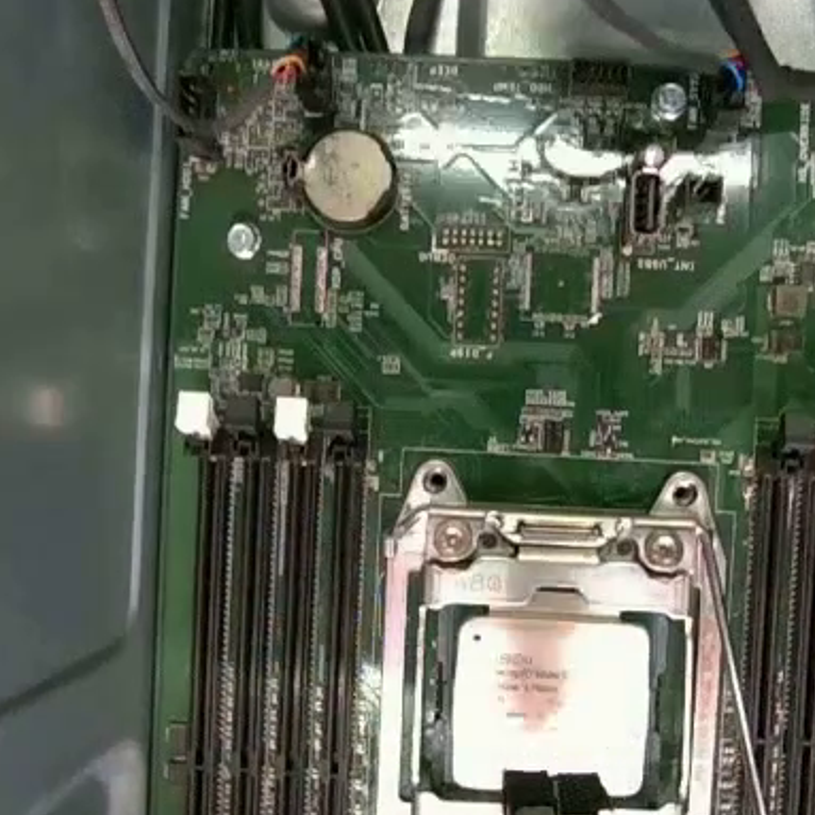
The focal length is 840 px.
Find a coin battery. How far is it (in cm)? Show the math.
Location: (345, 179)
Opposite edges: (314, 144), (382, 212)
Apparent size = √((382 − 314)² + (212 − 144)²) = 96 px
Real size ≈ 2.1 cm
Distance = focal length × real size ÷ apparent size = 840 × 2.1 ÷ 96 = 18.4 cm
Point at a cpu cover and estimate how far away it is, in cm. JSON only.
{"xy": [543, 543], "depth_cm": 18.4}
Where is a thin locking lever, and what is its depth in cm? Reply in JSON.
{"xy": [739, 707], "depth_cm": 18.8}
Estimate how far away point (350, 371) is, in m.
0.191
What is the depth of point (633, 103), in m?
0.188
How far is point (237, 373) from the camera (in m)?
0.191
